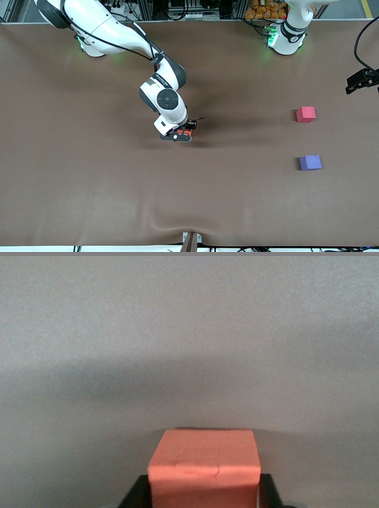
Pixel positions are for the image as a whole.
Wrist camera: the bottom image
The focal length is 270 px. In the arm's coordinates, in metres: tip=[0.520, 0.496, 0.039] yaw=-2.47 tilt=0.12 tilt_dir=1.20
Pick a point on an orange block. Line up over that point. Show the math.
Orange block: at (205, 497)
Spot straight below the gripper: (205, 484)
Error right in the picture ≈ 0.003 m
Error up in the picture ≈ 0.004 m
Picture right, in the arm's axes = (cos(yaw), sin(yaw)) = (cos(-2.47), sin(-2.47)) = (-0.783, -0.622)
Picture up, in the arm's axes = (-sin(yaw), cos(yaw)) = (0.622, -0.783)
Move = error right * picture right + error up * picture up = 0.003 * (-0.783, -0.622) + 0.004 * (0.622, -0.783) = (0.000, -0.005) m
Goal = tip + move = (0.520, 0.496) + (0.000, -0.005) = (0.520, 0.491) m
Distance to move = sqrt(0.000^2 + (-0.005)^2) = 0.005 m
Lined up to begin with (within 0.02 m)? 0.005 < 0.02, so yes
